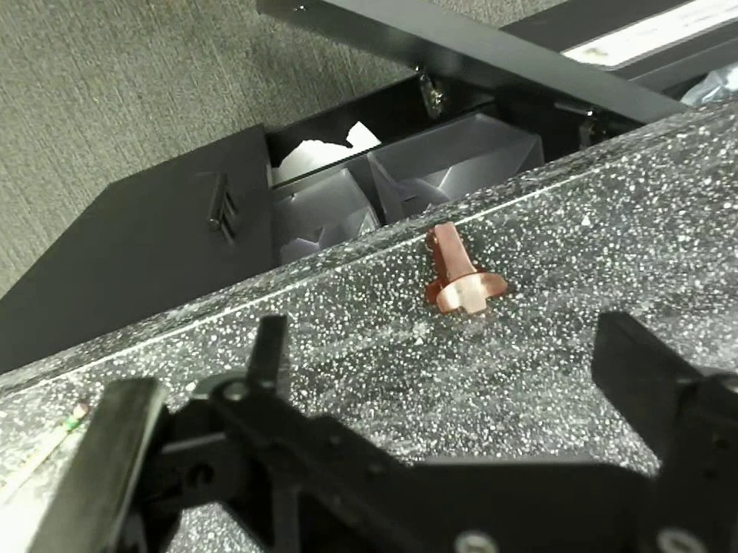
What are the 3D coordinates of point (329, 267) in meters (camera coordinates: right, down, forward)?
(-0.024, -0.005, 0.336)

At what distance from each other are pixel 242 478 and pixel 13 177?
1.180 meters

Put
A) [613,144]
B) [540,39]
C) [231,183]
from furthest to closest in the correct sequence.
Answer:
1. [540,39]
2. [231,183]
3. [613,144]

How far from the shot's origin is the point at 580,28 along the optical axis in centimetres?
80.4

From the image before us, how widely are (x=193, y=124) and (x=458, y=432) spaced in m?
0.906

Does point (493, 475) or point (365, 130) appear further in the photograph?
point (365, 130)

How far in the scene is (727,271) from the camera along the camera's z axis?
1.243 feet

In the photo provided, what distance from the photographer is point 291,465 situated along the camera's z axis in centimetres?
9.3

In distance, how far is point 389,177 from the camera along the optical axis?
24.93 inches

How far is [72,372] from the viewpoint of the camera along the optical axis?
0.328 m

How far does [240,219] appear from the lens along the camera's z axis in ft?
1.755

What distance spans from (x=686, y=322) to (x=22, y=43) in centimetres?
111.8

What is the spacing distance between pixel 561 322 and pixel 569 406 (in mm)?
65

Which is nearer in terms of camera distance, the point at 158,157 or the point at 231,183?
the point at 231,183

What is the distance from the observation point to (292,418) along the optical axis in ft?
0.316

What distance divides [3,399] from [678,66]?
1.974ft

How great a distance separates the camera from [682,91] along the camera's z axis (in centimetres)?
54.8

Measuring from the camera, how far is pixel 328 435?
0.091 m

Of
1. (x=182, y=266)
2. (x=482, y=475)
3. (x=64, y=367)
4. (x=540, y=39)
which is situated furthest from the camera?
(x=540, y=39)

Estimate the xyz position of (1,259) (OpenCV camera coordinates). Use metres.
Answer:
(-0.750, -0.035, 1.116)

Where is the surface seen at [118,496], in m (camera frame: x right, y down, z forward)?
(-0.037, 0.032, 0.081)

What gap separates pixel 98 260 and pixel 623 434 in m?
0.512

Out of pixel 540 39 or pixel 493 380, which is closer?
pixel 493 380
